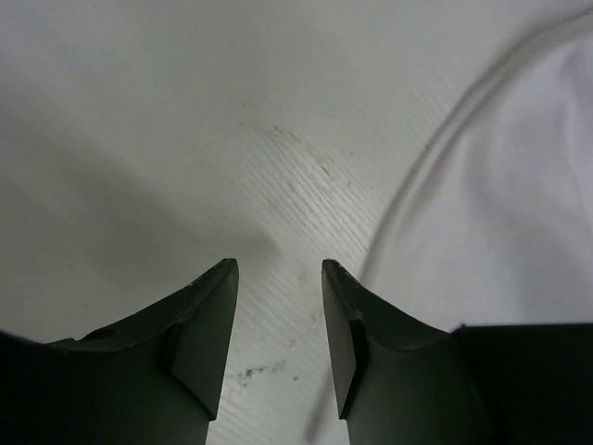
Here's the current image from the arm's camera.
Compute the depth of point (354,18) in camera coordinates. Report lengths in cm. -> 17.0
Check whether the distance from the camera to point (453,146) is below 9 cm. -> no
which of point (435,376) and point (285,122) does the camera see from farther away -> point (285,122)
How far does point (189,23) lie from the point of view of this shot, in cm? -> 14.8
Less than 40 cm between the lens and point (293,389)? -> yes
Next, the distance between point (227,33) and point (285,122). Report lengths in cm. -> 4.5
Can you estimate how far point (354,18) is from point (293,389), in cm? -> 19.1
I'm checking: point (227,33) further than 9 cm from the camera? -> yes
